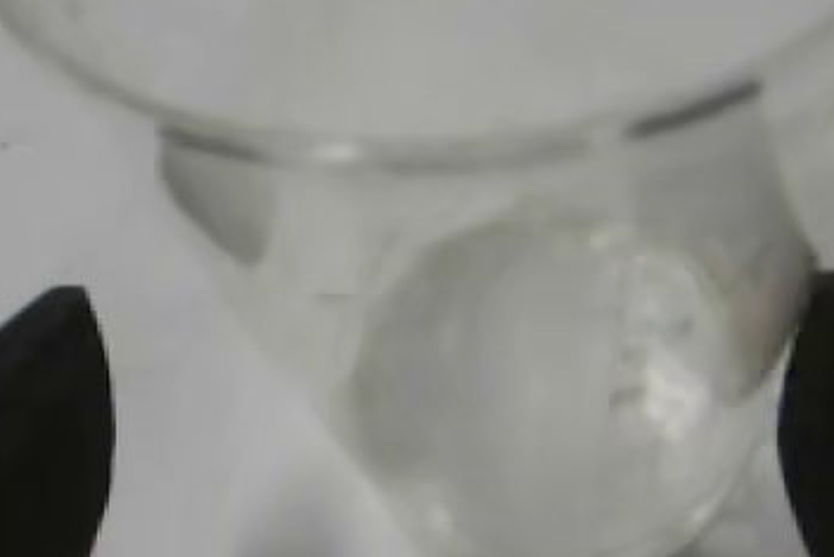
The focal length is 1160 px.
At which pixel can you see the cup, and how far away, in inches? Answer in JSON. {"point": [505, 88], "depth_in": 7.4}
